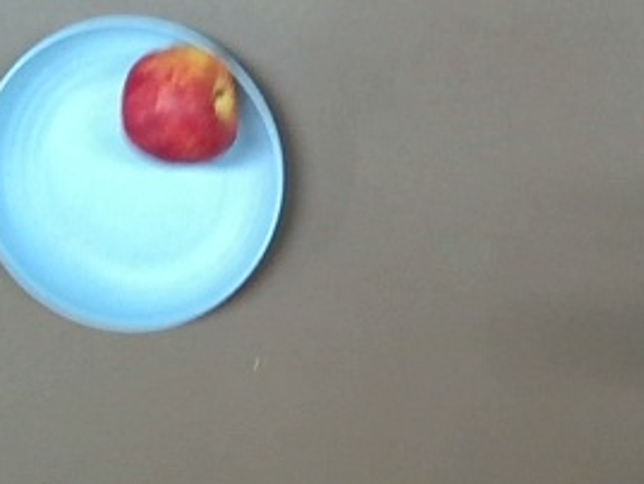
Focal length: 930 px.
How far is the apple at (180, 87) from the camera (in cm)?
55.6
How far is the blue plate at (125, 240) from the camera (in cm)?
60.1
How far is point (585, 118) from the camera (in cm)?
61.6
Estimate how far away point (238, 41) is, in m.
0.610
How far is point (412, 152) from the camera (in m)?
0.618
